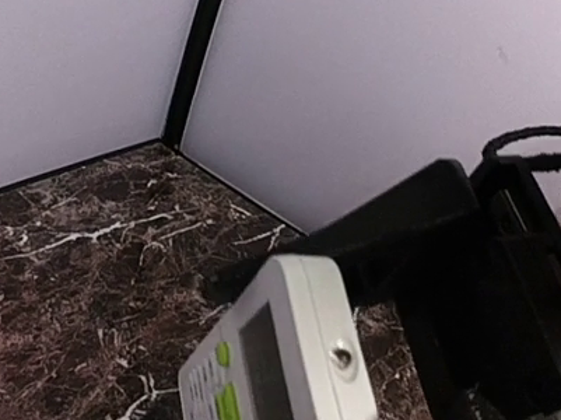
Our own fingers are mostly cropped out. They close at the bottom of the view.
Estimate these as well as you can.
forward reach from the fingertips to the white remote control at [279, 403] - 0.7 centimetres
